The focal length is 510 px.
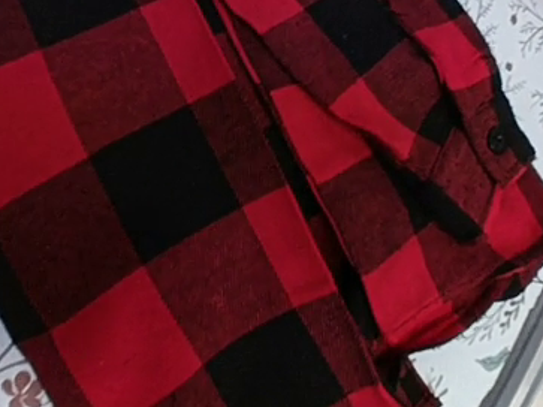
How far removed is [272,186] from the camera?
17.6cm

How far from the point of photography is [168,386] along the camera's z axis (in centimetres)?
16.4

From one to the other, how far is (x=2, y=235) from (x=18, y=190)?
0.58 inches

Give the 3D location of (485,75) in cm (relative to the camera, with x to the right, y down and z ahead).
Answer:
(10.1, -6.0, 22.2)

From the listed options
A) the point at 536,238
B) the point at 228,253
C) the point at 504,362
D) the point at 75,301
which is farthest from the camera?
the point at 504,362

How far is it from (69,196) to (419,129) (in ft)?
0.48

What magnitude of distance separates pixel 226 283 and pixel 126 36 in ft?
0.30

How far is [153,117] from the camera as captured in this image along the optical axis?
0.17m

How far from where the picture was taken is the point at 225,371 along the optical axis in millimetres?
172

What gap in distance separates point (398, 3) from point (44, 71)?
0.16 m

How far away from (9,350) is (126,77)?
0.332 ft

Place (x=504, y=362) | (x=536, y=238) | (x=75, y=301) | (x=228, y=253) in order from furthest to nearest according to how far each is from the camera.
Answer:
(x=504, y=362) → (x=536, y=238) → (x=228, y=253) → (x=75, y=301)

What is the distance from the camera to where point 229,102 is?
0.17 metres

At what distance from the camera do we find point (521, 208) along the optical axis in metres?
0.24

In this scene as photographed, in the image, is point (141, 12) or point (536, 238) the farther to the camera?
point (536, 238)

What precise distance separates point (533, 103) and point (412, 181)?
0.449 feet

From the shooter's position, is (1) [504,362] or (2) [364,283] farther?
(1) [504,362]

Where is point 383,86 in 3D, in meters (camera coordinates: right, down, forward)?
(0.048, -0.050, 0.211)

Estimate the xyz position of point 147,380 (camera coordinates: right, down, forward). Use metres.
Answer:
(-0.042, 0.059, 0.162)

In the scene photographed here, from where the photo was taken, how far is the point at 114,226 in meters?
0.16

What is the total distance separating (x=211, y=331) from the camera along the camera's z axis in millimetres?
171

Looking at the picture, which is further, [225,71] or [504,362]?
[504,362]

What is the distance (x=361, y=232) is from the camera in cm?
19.6
